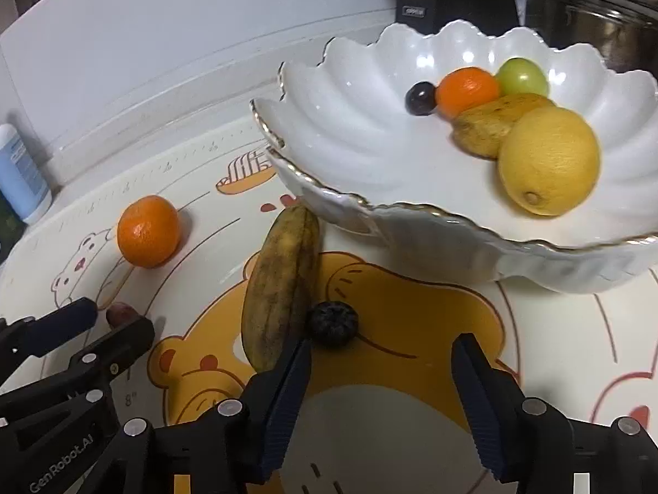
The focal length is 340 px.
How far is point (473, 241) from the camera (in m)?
0.087
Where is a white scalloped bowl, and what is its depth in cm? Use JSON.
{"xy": [376, 122], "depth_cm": 24.1}
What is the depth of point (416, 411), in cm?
12.1
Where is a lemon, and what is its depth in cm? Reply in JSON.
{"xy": [549, 160], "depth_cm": 13.7}
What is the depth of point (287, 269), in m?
0.140
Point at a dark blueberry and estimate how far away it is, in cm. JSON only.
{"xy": [333, 323], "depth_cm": 13.5}
